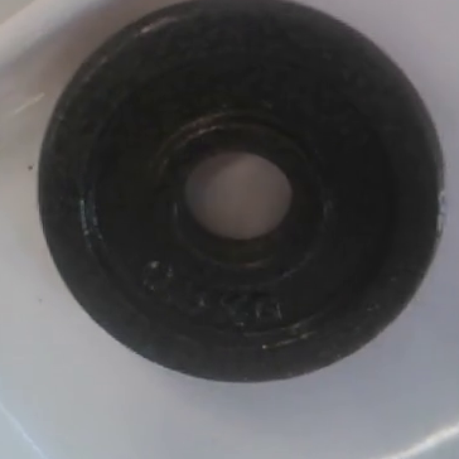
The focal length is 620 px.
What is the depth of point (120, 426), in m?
0.170
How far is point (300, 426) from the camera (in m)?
0.167
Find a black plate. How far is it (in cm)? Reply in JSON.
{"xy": [127, 197], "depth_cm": 14.1}
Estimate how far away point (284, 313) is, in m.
0.146
